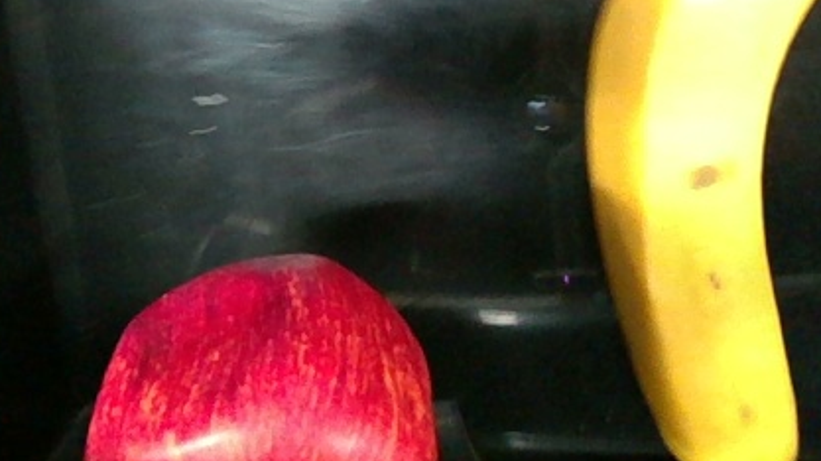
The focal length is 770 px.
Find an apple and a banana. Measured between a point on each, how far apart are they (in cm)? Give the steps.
Apple: pixel (262, 426), depth: about 12.2 cm
Banana: pixel (692, 221), depth: about 18.0 cm
Offset across the image: about 10.1 cm
Depth offset = 18.0 - 12.2 = 5.8 cm
Distance = sqrt(offset across the image^2 + depth offset^2) = sqrt(10.1^2 + 5.8^2) = 11.6 cm
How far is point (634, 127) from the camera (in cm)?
17.8
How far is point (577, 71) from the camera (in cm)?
20.9
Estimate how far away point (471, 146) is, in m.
0.220
